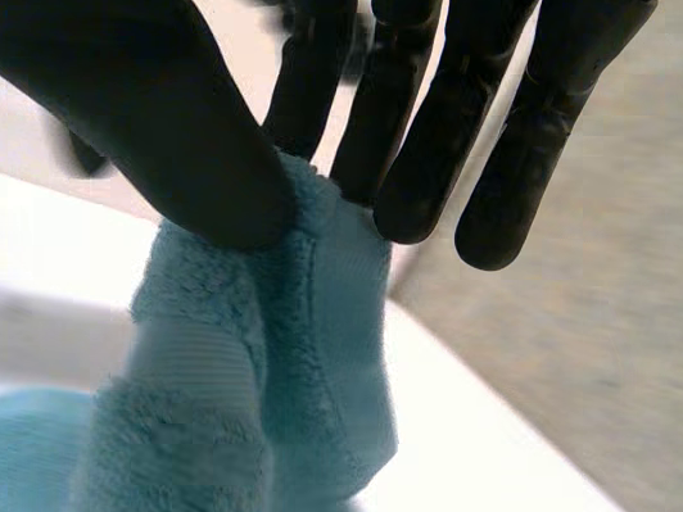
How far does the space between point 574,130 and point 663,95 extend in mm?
109

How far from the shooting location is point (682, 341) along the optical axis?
545 millimetres

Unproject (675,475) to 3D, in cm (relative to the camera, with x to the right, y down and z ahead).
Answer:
(34.1, 22.4, 51.8)

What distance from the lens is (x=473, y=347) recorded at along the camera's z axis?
730 mm

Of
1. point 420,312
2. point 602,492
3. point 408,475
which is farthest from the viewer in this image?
point 420,312

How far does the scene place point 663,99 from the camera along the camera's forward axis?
626 mm

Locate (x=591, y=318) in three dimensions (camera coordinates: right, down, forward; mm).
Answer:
(304, 77, 620)

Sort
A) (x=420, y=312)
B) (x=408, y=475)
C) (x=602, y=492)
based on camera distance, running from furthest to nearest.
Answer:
(x=420, y=312) > (x=602, y=492) > (x=408, y=475)

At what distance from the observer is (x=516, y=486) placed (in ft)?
1.49

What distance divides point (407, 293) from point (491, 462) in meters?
0.40

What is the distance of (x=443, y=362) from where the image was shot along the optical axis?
0.68 metres

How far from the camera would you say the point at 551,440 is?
614 mm

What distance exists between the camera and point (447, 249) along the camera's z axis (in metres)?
0.81

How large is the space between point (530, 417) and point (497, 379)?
6.7 centimetres

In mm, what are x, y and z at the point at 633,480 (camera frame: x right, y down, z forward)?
(313, 241, 543)

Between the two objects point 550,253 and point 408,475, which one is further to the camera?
point 550,253

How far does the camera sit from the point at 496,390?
2.238ft

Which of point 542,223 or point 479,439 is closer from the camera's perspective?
point 479,439

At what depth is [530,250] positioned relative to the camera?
27.66 inches

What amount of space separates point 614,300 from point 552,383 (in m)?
0.12

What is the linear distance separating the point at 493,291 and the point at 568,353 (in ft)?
0.45

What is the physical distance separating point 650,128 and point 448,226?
1.005 feet

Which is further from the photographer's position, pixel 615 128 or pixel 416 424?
pixel 615 128
